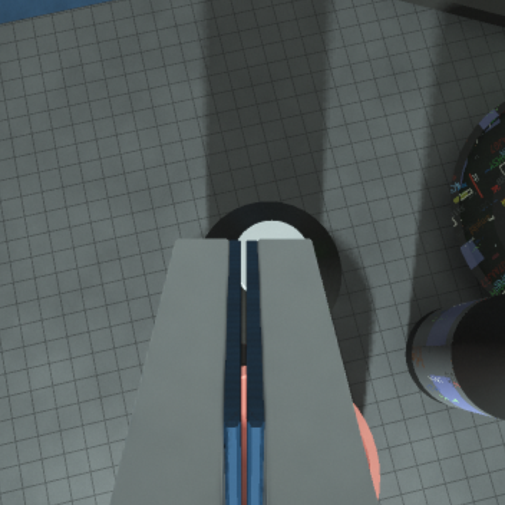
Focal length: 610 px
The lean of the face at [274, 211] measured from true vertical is 37 deg.
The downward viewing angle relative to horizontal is 81 deg.
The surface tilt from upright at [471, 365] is 29 deg.
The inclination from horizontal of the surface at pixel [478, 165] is 28 deg.
